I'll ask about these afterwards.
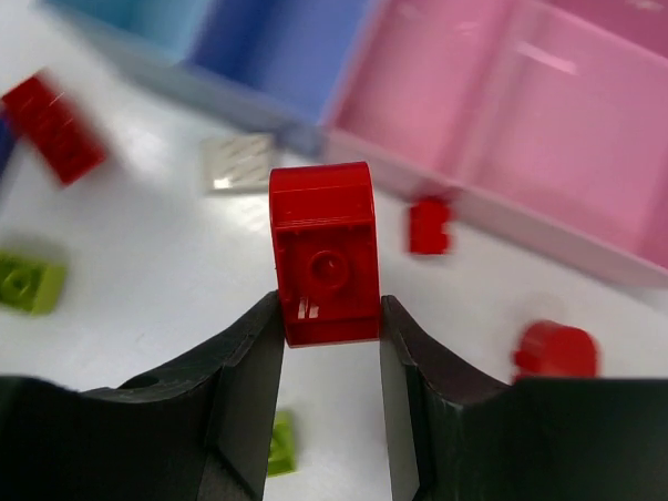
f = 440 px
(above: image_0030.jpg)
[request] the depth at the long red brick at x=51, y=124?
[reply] 25.8 cm.
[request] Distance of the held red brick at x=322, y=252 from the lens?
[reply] 12.9 cm.
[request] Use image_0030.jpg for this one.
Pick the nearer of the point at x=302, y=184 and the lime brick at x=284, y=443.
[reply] The point at x=302, y=184.
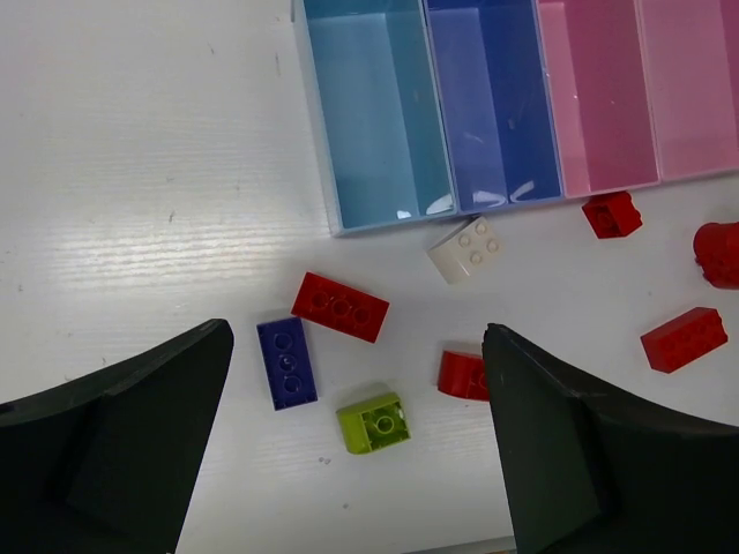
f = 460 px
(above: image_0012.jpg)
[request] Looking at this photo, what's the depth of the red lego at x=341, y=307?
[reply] 32.2 cm.
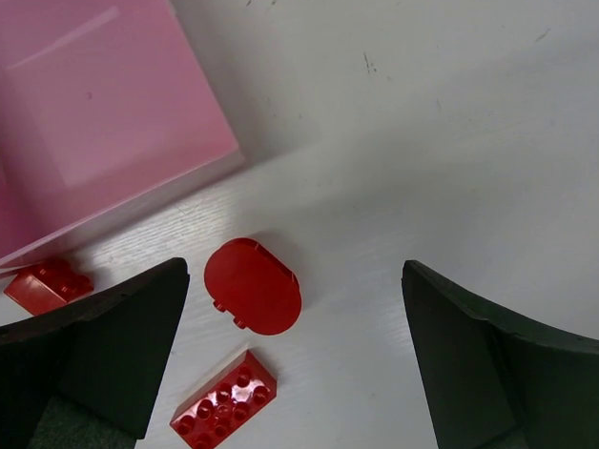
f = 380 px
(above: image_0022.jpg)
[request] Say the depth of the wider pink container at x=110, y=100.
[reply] 23.5 cm.
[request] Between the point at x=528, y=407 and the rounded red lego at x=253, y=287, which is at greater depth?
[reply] The rounded red lego at x=253, y=287.
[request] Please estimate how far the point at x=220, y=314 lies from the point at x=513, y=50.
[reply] 26.6 cm.
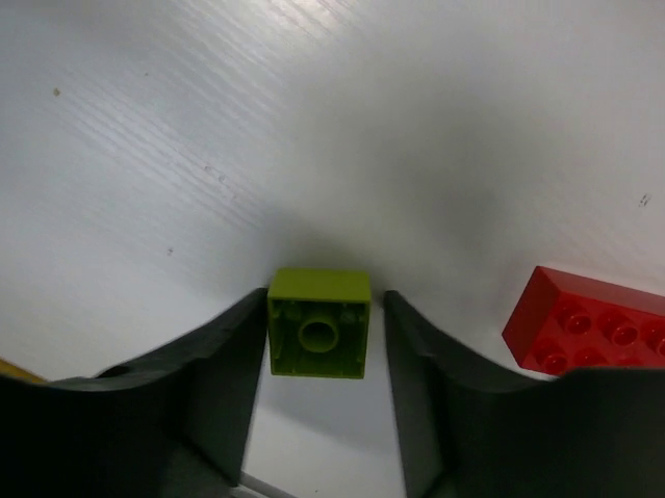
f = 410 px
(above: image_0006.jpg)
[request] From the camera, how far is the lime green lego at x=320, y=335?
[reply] 13.9 cm.
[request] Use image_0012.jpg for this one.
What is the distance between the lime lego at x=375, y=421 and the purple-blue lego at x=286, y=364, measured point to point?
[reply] 7.7 cm.
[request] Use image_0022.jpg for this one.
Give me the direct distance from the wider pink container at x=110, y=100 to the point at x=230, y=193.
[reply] 9.5 cm.
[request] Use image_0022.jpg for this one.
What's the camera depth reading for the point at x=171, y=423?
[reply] 23.7 cm.
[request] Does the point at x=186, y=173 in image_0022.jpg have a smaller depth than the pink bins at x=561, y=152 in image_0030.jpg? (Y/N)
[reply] Y.
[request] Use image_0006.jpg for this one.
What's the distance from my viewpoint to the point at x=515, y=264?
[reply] 14.2 cm.
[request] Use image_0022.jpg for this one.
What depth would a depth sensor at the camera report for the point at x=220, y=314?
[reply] 25.2 cm.
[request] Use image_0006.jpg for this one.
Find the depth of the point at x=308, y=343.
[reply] 13.6 cm.
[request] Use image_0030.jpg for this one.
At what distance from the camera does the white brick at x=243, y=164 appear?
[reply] 26.3 cm.
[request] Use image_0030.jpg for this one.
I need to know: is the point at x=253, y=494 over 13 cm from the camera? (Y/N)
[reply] N.
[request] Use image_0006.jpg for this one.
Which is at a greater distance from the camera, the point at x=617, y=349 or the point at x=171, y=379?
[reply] The point at x=617, y=349.
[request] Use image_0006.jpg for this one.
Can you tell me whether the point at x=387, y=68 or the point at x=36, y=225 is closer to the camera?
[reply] The point at x=387, y=68.
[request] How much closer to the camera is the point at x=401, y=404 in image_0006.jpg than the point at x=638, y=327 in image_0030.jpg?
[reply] 18.4 cm.
